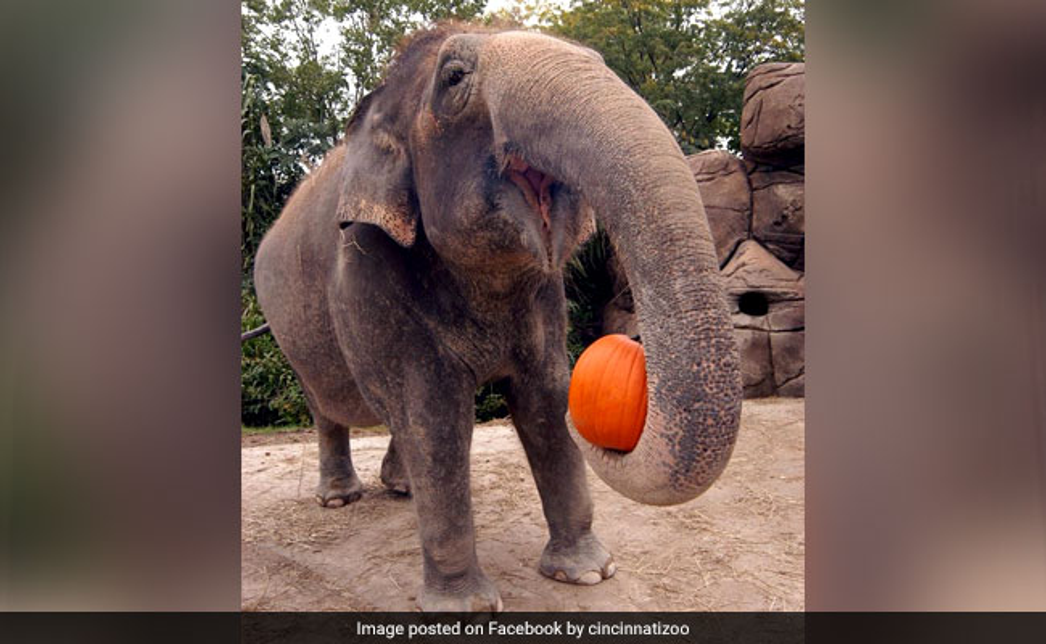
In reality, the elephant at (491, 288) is 1.74 meters wide.
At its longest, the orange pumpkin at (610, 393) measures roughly 0.34 meters.
